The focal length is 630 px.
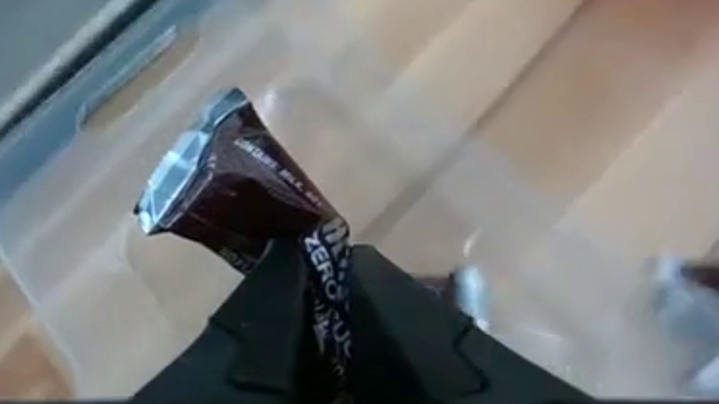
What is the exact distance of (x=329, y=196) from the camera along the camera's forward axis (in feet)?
0.876

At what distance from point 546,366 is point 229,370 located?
0.656 feet

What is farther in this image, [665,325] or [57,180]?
[57,180]

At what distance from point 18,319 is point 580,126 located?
25.4cm

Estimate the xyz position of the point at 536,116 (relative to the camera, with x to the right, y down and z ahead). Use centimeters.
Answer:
(7.1, -3.5, 26.9)

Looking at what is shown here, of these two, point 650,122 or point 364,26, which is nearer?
point 650,122

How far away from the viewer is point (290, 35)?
29.0 cm

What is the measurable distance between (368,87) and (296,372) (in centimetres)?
22.5

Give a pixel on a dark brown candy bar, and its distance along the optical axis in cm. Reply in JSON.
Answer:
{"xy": [230, 186], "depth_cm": 9.9}

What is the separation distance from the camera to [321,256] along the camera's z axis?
0.325 feet

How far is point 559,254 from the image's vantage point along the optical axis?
0.254 meters

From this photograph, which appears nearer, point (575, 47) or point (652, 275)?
point (652, 275)

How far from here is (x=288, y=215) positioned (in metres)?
0.102

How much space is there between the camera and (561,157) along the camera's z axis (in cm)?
26.3

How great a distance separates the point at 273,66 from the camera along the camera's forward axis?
286mm

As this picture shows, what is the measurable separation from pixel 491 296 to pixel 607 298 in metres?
0.041

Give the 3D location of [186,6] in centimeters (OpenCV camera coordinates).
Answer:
(-8.5, -9.6, 29.3)

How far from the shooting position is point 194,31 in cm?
29.5
